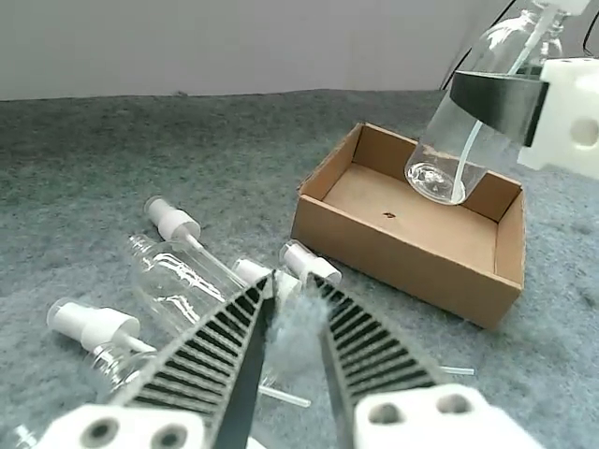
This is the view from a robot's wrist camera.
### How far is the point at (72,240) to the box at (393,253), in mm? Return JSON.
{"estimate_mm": 204}

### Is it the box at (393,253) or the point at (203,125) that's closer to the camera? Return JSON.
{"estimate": "box at (393,253)"}

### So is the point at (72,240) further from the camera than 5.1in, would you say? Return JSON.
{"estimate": true}

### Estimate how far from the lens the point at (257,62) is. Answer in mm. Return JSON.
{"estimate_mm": 472}

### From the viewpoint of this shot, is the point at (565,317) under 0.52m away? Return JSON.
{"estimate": true}

